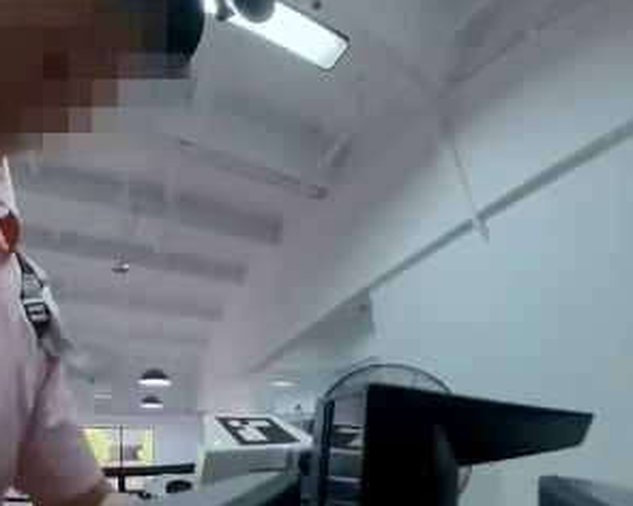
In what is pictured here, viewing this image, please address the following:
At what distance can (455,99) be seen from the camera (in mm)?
2007

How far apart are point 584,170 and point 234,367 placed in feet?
16.226

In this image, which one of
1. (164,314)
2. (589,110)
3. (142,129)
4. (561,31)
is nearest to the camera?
(589,110)

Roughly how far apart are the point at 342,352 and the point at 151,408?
3.567 m

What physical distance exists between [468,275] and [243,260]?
3.504 meters

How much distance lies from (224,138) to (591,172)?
2.666 m

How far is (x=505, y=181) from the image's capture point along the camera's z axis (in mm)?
1505

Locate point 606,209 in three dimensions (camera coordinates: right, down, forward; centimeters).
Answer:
(119.5, -24.8, 103.0)

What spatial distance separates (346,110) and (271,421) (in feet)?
8.920

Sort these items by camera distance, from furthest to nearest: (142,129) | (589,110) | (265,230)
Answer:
1. (265,230)
2. (142,129)
3. (589,110)

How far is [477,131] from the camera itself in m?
1.769

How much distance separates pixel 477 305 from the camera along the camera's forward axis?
4.982 feet

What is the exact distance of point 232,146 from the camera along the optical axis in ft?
9.343

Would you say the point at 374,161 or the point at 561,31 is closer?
the point at 561,31

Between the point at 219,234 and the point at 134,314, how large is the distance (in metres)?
2.125

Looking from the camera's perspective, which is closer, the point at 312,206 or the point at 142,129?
the point at 142,129

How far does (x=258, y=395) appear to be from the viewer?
4.333 m

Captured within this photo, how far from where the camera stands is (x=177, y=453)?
4.432 meters

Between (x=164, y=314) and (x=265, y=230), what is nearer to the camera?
(x=265, y=230)

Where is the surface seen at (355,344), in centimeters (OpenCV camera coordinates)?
(38.1, 95.0, 329.3)

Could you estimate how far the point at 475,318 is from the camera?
1.506m

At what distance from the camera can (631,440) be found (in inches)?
26.49

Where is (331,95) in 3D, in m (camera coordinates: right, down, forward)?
(0.074, -1.235, 2.519)
